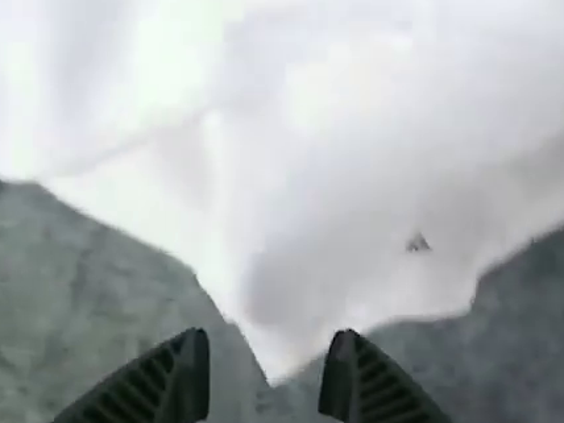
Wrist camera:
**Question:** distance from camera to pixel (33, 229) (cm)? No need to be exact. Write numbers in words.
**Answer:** Seventeen centimetres

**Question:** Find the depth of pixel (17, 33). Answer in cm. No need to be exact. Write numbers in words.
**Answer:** Fifteen centimetres

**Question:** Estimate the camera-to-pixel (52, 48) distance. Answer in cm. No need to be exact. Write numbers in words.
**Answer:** Fifteen centimetres

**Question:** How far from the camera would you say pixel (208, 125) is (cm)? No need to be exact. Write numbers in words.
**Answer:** Sixteen centimetres

